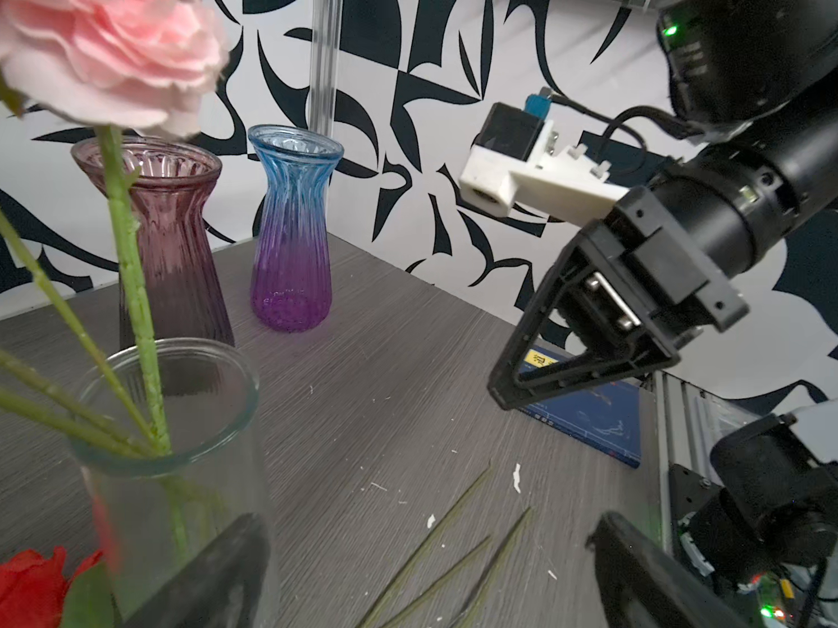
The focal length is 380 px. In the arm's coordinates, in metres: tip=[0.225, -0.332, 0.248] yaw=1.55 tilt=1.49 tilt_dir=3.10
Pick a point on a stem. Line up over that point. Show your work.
Stem: at (126, 225)
Where the gripper would land: below the picture
Offset right in the picture: about -0.112 m
Offset up in the picture: about 0.076 m
Picture right, in the arm's axes = (cos(yaw), sin(yaw)) = (cos(1.55), sin(1.55)) = (0.021, 1.000)
Picture up, in the arm's axes = (-sin(yaw), cos(yaw)) = (-1.000, 0.021)
Move = offset right * picture right + offset up * picture up = -0.112 * (0.021, 1.000) + 0.076 * (-1.000, 0.021) = (-0.078, -0.110) m
New position = tip + move = (0.225, -0.332) + (-0.078, -0.110) = (0.147, -0.442) m
Length of the move = sqrt((-0.078)^2 + (-0.110)^2) = 0.135 m
Already lined up (within 0.02 m)? 0.135 >= 0.02, so no
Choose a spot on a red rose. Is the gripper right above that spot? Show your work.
Red rose: at (9, 601)
Where the gripper would land: below the picture
Offset right in the picture: about -0.186 m
Offset up in the picture: about 0.047 m
Picture right, in the arm's axes = (cos(yaw), sin(yaw)) = (cos(1.55), sin(1.55)) = (0.021, 1.000)
Picture up, in the arm's axes = (-sin(yaw), cos(yaw)) = (-1.000, 0.021)
Move = offset right * picture right + offset up * picture up = -0.186 * (0.021, 1.000) + 0.047 * (-1.000, 0.021) = (-0.051, -0.185) m
New position = tip + move = (0.225, -0.332) + (-0.051, -0.185) = (0.174, -0.517) m
Length of the move = sqrt((-0.051)^2 + (-0.185)^2) = 0.192 m
Lined up (within 0.02 m)? 0.192 >= 0.02, so no
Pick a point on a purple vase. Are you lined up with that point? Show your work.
Purple vase: at (297, 155)
Where the gripper would land: below the picture
Offset right in the picture: about -0.131 m
Offset up in the picture: about 0.367 m
Picture right, in the arm's axes = (cos(yaw), sin(yaw)) = (cos(1.55), sin(1.55)) = (0.021, 1.000)
Picture up, in the arm's axes = (-sin(yaw), cos(yaw)) = (-1.000, 0.021)
Move = offset right * picture right + offset up * picture up = -0.131 * (0.021, 1.000) + 0.367 * (-1.000, 0.021) = (-0.370, -0.123) m
New position = tip + move = (0.225, -0.332) + (-0.370, -0.123) = (-0.145, -0.455) m
Length of the move = sqrt((-0.370)^2 + (-0.123)^2) = 0.390 m
Lined up (within 0.02 m)? 0.390 >= 0.02, so no
